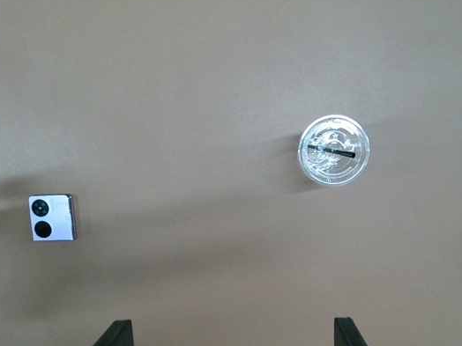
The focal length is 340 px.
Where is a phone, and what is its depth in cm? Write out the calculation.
Pixel: (53, 217)
Edge pixels: (52, 195), (52, 240)
Apparent size = 240 - 195 = 45 px
Actual size ≈ 8.5 cm
Distance = focal length · actual size / apparent size = 340 · 8.5 / 45 = 64.2 cm
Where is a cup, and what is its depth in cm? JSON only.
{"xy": [334, 150], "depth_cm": 46.6}
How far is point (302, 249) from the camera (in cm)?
63.7
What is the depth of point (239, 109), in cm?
59.9
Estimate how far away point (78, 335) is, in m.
0.672
